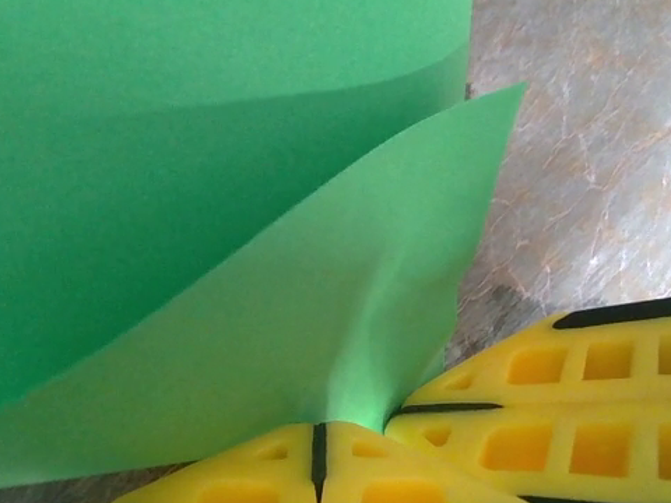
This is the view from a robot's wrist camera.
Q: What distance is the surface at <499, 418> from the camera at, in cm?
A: 9.3
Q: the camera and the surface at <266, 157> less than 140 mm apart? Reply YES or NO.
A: YES
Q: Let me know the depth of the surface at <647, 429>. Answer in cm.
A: 7.9
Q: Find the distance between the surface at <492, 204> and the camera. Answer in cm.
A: 10.1
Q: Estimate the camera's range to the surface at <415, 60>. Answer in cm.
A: 7.2
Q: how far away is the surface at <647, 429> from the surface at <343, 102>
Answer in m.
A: 0.062
